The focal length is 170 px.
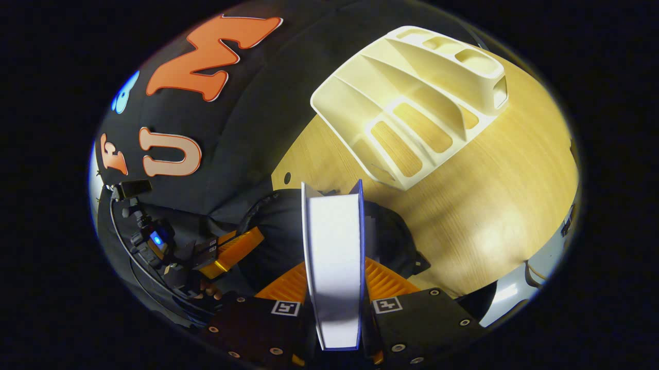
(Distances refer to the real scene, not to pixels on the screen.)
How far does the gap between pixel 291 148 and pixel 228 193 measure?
1.512ft

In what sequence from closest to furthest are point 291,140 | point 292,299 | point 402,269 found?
point 292,299
point 402,269
point 291,140

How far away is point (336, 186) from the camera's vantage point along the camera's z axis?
1.485 feet

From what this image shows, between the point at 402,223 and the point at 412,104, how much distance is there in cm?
30.2

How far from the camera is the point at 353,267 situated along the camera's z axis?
0.298 ft

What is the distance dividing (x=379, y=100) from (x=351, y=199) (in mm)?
339

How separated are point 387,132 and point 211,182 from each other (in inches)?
30.41

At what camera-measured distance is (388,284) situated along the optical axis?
3.26 inches

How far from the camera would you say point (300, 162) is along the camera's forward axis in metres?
0.608

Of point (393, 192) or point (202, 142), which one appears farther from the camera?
point (202, 142)

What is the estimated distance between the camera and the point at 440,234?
247 millimetres

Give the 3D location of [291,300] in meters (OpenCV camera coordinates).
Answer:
(-0.023, 0.073, 0.072)

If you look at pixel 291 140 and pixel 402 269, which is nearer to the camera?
pixel 402 269

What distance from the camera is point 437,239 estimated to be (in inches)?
9.81

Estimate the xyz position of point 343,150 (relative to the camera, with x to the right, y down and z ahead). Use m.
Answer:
(0.036, -0.122, 0.453)

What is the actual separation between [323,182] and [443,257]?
39.4 centimetres

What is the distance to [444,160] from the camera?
10.08 inches

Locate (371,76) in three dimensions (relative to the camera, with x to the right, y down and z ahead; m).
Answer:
(0.084, -0.260, 0.252)

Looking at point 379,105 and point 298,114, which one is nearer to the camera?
point 379,105

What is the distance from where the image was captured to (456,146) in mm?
237

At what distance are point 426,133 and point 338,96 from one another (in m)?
0.200

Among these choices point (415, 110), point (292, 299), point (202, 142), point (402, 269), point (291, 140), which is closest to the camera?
point (292, 299)

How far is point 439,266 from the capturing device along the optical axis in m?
0.229
